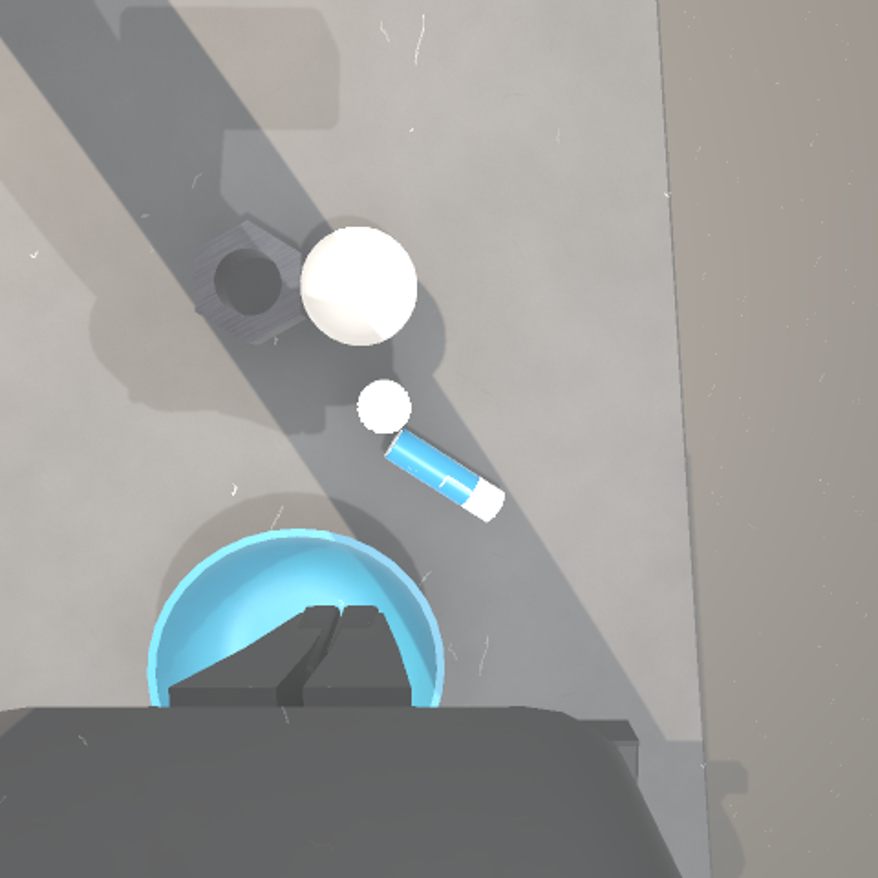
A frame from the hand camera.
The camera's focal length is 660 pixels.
> Before grasping the nut, what lateral and vertical alignment move is needed in cm?
6.0 centimeters left, then 9.6 centimeters up
> Can you confirm the jaws are lined up with the cap to within 2 centimeters? Reply YES or NO.
NO
> What's the image-vertical offset of the battery from the gripper's line in the wrist camera in cm?
1.7 centimeters up
> Say whether the arm needs to shift left or right to align with the battery.
Right
